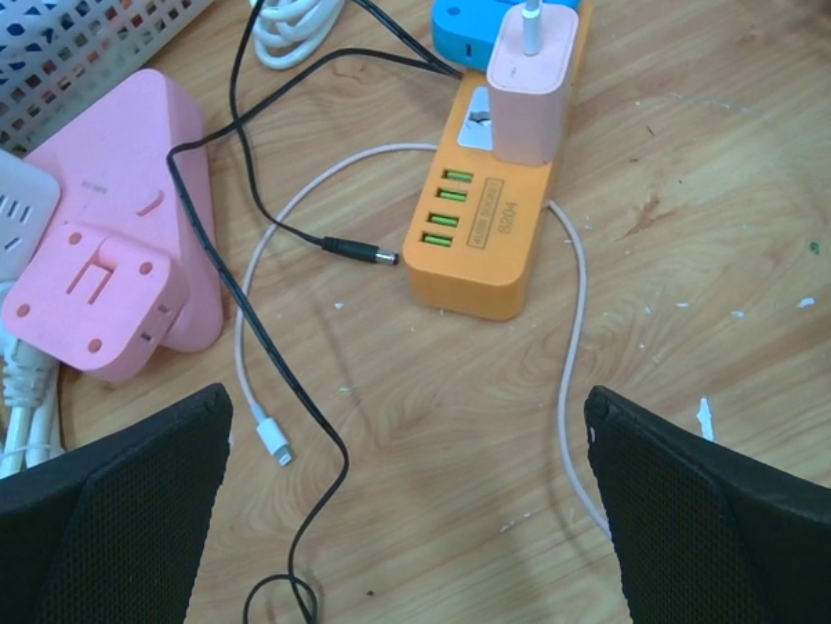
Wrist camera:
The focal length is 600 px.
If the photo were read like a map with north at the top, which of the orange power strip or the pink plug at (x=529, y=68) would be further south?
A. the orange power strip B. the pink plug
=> A
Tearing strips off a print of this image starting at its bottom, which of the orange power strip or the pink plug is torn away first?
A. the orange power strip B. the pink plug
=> A
